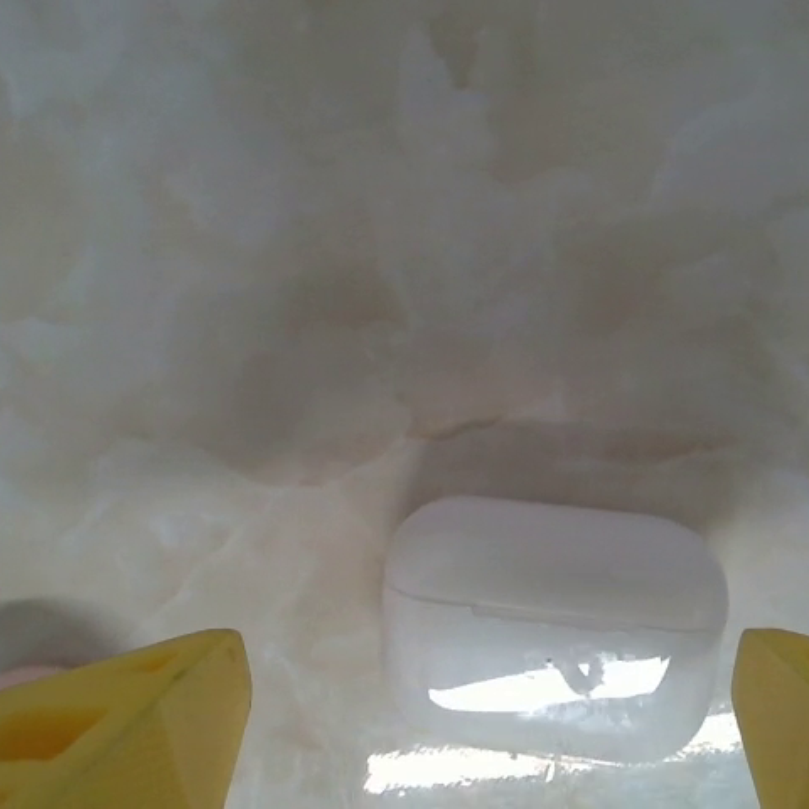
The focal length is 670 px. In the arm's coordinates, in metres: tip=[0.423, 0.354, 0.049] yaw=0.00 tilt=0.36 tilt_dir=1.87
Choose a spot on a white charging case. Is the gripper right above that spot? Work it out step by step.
White charging case: at (557, 631)
Going straight down, the gripper lands at: (501, 616)
Offset right in the picture: about 0.009 m
Offset up in the picture: about -0.002 m
Picture right, in the arm's axes = (cos(yaw), sin(yaw)) = (cos(0.00), sin(0.00)) = (1.000, 0.000)
Picture up, in the arm's axes = (-sin(yaw), cos(yaw)) = (0.000, 1.000)
Move = offset right * picture right + offset up * picture up = 0.009 * (1.000, 0.000) + (-0.002) * (0.000, 1.000) = (0.009, -0.002) m
Target = tip + move = (0.423, 0.354) + (0.009, -0.002) = (0.432, 0.352) m
Length of the move = sqrt(0.009^2 + (-0.002)^2) = 0.009 m
Lined up (within 0.02 m)? 0.009 < 0.02, so yes
